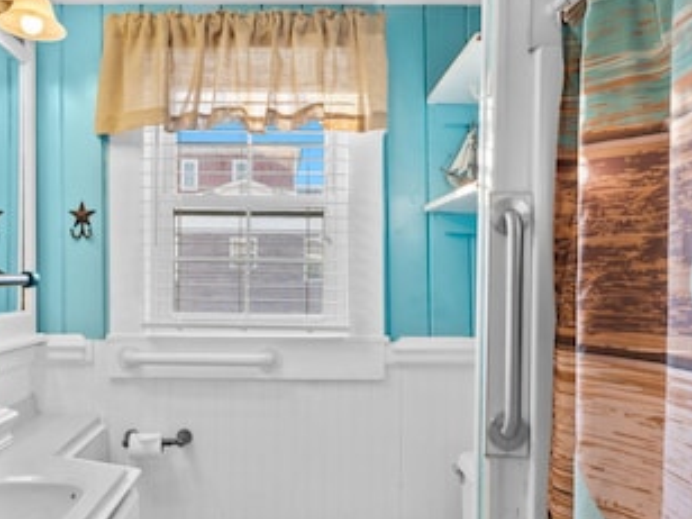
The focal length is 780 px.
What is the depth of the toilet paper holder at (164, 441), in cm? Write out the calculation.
Endpoints: (121, 439), (193, 438)
Physical span ≈ 23.7 cm
Span in pixels = √((193 - 121)² + (439 - 438)²) = 72 px
Depth = focal length · physical span / span in pixels = 780 · 23.7 / 72 = 256.8 cm
